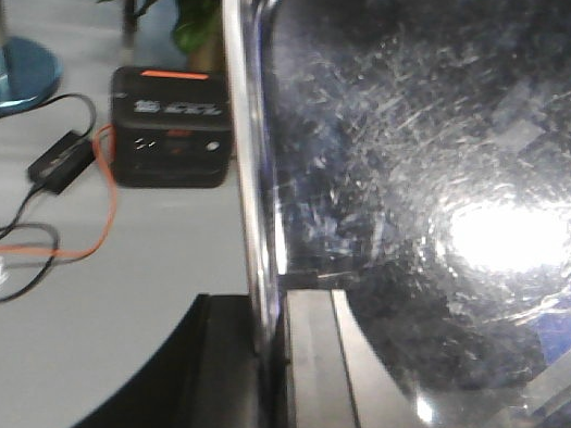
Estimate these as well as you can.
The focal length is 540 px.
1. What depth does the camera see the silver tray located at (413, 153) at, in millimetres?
roughly 156 mm
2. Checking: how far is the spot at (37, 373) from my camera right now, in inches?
roughly 44.0 in
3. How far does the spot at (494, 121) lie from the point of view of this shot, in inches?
roughly 6.4 in
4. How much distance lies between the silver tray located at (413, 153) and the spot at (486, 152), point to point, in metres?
roughly 0.023 m
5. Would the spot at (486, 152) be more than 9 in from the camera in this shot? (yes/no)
no
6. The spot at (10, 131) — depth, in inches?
roughly 57.4 in
